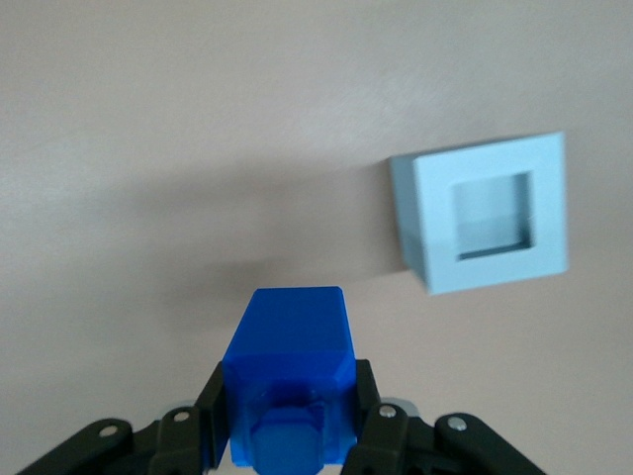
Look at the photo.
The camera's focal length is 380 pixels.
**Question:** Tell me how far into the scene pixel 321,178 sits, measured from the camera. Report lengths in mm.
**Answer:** Maybe 312 mm.

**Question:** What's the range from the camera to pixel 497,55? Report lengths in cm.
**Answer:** Approximately 29.4 cm.

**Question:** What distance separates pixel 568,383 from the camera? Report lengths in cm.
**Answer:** Around 35.8 cm.

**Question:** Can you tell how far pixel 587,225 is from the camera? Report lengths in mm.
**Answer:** Around 325 mm.

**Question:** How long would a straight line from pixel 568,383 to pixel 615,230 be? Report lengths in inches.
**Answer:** Straight line: 5.9 in.

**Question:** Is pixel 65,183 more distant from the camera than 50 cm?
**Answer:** nope

